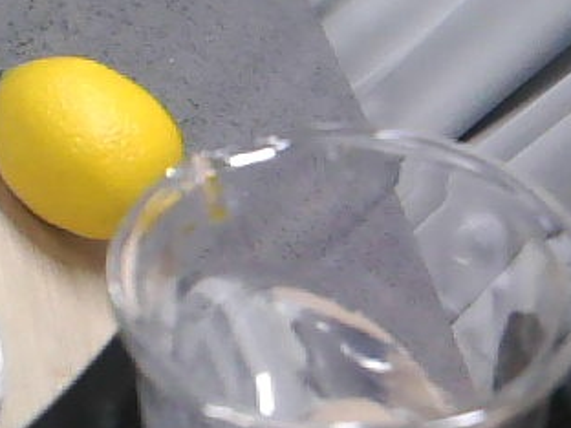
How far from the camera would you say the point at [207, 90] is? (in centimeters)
58

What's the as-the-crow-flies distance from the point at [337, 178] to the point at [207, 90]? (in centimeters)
49

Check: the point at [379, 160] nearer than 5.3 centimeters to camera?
Nope.

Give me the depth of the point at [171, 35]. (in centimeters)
59

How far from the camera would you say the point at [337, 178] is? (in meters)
0.10

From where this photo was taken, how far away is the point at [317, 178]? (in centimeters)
10

